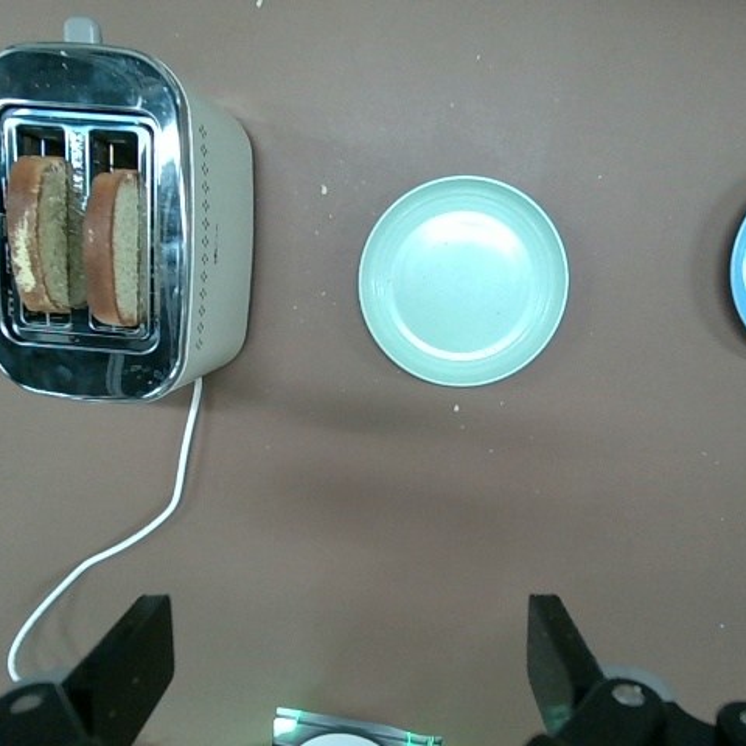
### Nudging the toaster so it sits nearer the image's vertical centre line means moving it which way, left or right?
right

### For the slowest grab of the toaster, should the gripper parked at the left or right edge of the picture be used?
right

